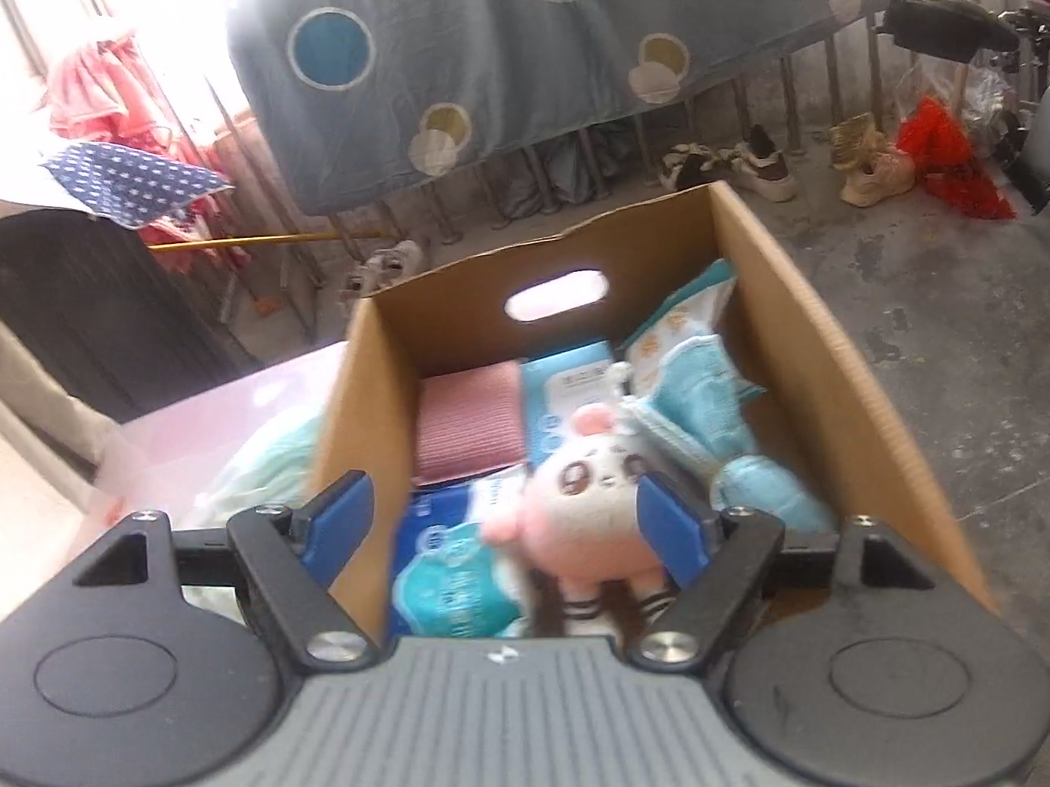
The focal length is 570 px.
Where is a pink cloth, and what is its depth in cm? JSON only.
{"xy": [471, 418], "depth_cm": 41.5}
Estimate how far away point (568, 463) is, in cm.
29.7
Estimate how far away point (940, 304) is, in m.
0.850
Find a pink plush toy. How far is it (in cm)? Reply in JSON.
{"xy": [572, 523], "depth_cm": 27.7}
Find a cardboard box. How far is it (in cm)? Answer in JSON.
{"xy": [824, 418], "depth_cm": 26.0}
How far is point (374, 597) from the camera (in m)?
0.302
